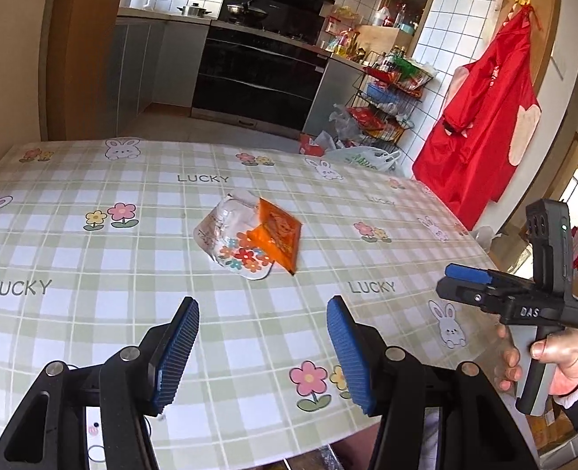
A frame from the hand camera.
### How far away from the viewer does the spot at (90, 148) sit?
405 millimetres

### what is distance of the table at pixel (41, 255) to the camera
223 millimetres

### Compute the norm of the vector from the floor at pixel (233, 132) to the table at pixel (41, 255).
1841 millimetres

